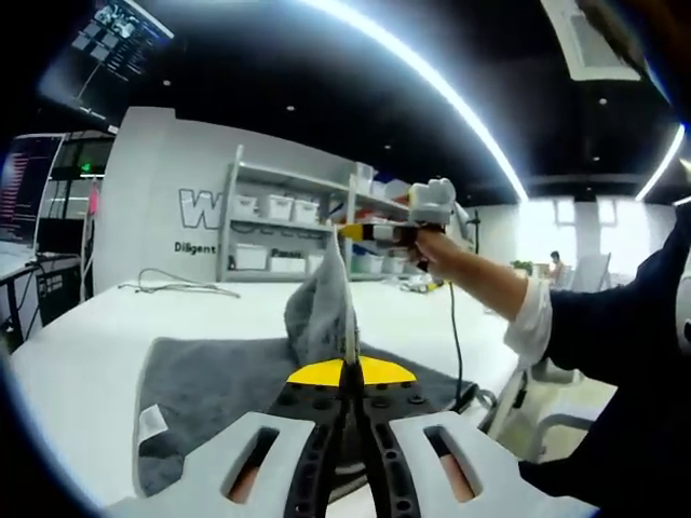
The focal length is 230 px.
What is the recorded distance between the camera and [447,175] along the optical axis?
405.0 centimetres

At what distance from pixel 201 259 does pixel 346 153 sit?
2.67m

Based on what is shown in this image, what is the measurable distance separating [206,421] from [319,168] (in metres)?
3.54

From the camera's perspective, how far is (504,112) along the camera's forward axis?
77.35 inches

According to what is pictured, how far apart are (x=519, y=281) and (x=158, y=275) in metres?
2.96

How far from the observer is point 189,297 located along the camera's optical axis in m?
0.64

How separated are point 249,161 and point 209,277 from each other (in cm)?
156.9

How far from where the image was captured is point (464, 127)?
8.208 feet

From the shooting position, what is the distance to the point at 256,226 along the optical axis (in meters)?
2.73

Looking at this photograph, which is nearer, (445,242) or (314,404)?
(314,404)

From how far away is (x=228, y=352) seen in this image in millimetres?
310

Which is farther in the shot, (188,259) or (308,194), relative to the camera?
(308,194)

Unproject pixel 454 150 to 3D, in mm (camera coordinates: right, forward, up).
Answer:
(1678, 3137, 1753)

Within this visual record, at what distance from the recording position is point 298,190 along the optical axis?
3.00 meters

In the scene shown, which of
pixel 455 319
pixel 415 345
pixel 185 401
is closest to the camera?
pixel 185 401

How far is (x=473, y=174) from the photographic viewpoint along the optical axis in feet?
12.60

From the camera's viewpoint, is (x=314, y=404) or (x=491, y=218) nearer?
(x=314, y=404)

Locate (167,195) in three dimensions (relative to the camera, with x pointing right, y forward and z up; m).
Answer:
(-2.107, 1.963, 0.732)

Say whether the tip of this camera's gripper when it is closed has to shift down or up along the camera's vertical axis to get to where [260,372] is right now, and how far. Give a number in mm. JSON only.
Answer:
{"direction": "down", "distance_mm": 104}

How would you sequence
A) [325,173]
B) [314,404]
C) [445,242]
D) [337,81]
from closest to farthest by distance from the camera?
[314,404]
[445,242]
[337,81]
[325,173]

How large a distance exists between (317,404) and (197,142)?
10.351 feet

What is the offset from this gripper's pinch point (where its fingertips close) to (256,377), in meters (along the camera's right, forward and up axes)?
(-0.120, 0.131, -0.104)

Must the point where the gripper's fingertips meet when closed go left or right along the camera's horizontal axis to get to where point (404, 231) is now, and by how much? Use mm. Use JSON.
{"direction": "right", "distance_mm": 86}

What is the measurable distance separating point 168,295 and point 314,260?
7.634ft

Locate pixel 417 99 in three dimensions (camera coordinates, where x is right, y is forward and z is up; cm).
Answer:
(78.1, 211.3, 184.8)

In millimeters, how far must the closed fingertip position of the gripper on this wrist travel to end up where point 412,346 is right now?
341

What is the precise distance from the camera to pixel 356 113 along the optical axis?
2.47m
